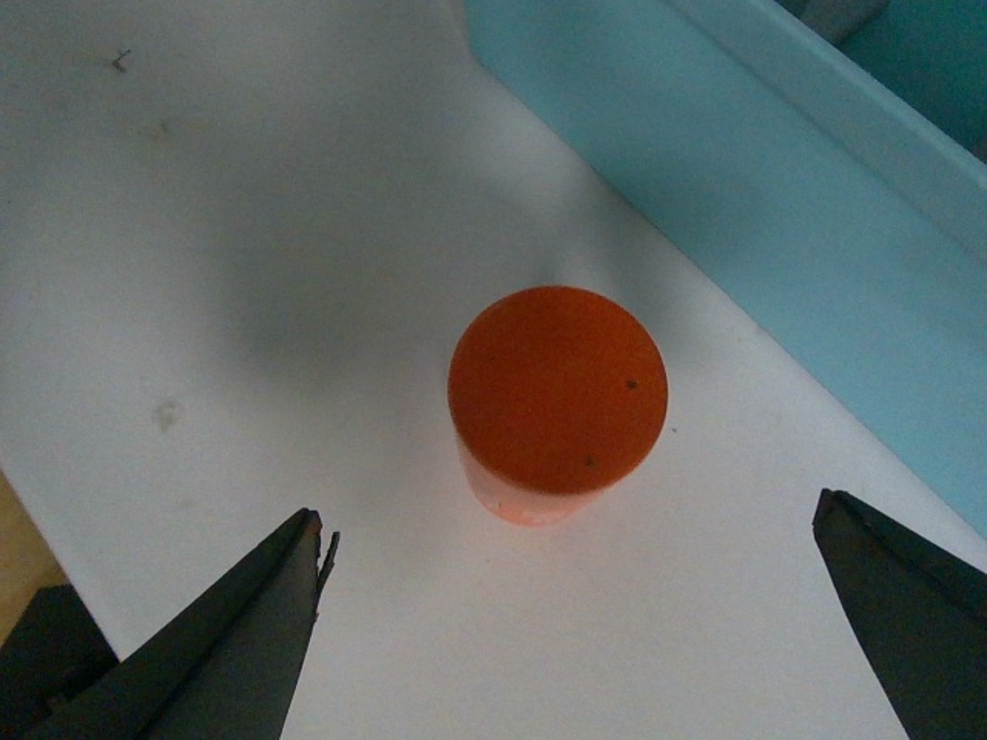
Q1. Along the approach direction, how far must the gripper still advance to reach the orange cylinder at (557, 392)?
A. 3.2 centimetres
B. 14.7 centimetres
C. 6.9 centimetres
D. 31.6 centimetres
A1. A.

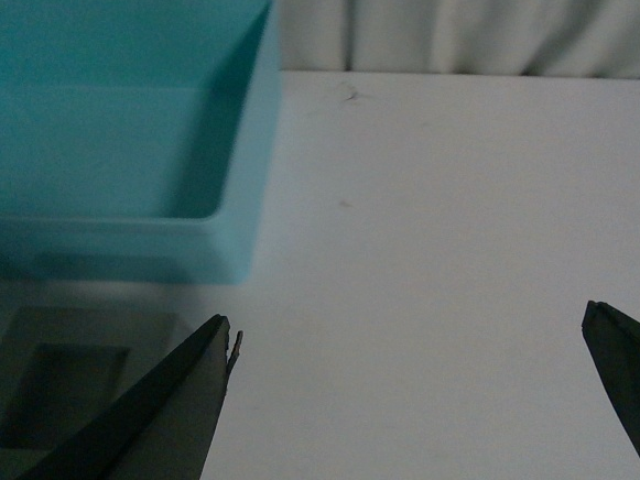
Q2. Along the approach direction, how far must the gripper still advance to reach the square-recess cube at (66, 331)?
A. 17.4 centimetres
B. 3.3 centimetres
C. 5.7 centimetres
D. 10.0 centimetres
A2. D.

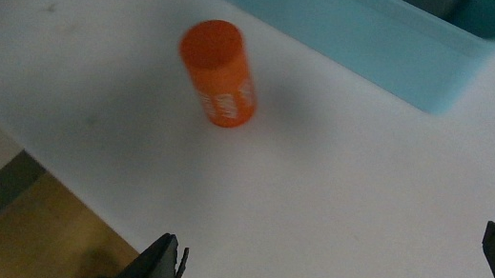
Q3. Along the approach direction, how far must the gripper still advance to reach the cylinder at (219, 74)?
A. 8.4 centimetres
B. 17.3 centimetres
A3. B.

